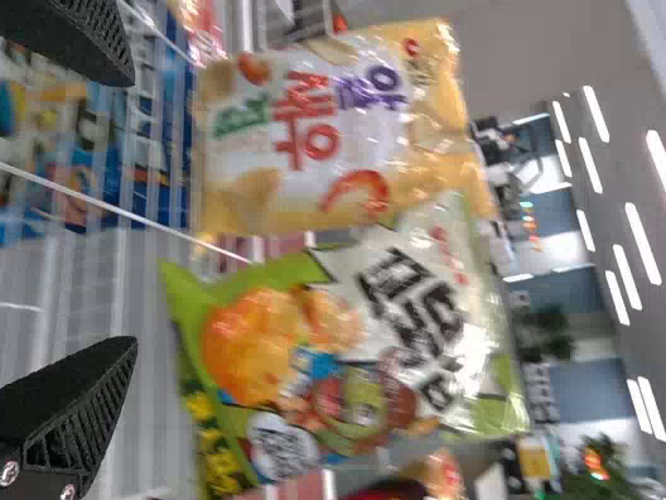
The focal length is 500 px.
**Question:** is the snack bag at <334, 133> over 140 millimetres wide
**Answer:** Yes

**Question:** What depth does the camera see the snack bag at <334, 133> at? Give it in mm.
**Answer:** 363 millimetres

